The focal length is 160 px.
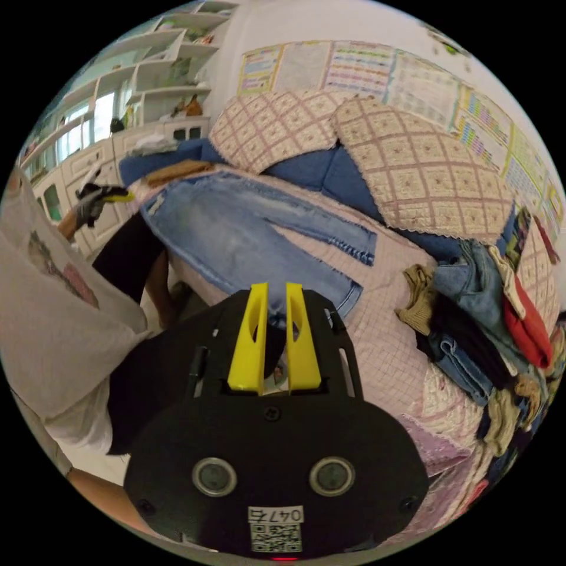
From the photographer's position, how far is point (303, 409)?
46 millimetres

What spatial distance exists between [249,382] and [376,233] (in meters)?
0.616

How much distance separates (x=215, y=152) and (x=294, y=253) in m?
0.994

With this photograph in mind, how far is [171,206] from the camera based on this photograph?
1.497 feet

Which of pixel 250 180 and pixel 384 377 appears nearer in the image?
pixel 384 377

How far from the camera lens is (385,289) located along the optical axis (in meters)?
0.347

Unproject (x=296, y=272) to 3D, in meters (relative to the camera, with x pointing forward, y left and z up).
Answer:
(0.330, -0.024, 0.031)

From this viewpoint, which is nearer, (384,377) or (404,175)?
(384,377)

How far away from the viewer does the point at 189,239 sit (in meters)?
0.378

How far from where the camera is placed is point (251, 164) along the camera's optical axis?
2.355 ft

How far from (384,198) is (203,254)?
634 mm

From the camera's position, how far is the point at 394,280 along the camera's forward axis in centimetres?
37.2

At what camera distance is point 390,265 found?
0.411 meters

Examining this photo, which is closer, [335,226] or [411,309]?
[411,309]

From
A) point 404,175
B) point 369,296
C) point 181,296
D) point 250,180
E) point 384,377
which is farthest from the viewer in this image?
point 181,296

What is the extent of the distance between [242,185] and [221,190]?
9.4 centimetres

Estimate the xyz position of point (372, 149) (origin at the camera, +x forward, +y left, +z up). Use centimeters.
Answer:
(45.8, -34.3, 53.9)

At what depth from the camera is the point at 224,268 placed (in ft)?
1.073

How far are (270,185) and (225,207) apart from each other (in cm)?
29.9

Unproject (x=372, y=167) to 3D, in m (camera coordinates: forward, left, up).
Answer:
(0.479, -0.336, 0.457)

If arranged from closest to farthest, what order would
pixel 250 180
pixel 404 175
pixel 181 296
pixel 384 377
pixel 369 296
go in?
pixel 384 377 < pixel 369 296 < pixel 404 175 < pixel 250 180 < pixel 181 296

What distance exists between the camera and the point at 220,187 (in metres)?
0.563

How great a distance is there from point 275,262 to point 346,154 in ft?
1.989
